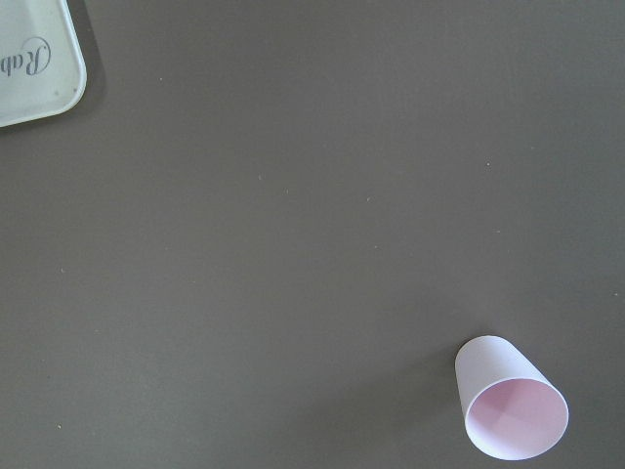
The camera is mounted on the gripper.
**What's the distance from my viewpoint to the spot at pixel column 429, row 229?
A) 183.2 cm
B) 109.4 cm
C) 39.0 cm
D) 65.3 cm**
C

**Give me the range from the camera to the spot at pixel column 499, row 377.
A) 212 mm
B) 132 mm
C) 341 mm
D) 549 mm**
C

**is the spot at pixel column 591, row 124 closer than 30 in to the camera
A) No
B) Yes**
B

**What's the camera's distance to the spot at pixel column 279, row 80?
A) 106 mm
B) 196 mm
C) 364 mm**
C

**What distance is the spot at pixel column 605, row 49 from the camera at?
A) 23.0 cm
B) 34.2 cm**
B

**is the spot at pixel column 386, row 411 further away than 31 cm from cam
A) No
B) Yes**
B

